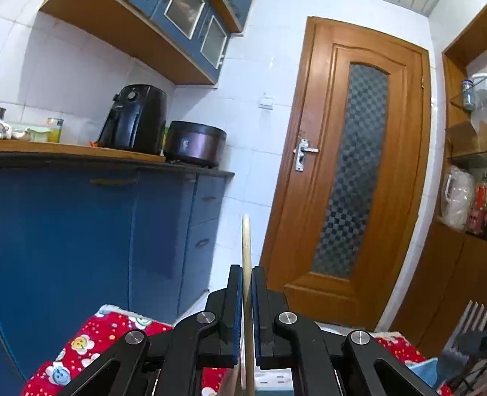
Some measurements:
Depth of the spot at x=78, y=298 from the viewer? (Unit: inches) The spot at x=78, y=298 sits about 16.9 in away.
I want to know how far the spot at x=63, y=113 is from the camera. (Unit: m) Maybe 0.686 m.
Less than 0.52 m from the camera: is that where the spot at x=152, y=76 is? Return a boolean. false
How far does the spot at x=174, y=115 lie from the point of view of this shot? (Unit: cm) 142.2 cm from the camera.
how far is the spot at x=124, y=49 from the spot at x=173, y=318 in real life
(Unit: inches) 53.3 in or so.
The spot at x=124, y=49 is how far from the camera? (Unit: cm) Its depth is about 85.7 cm.
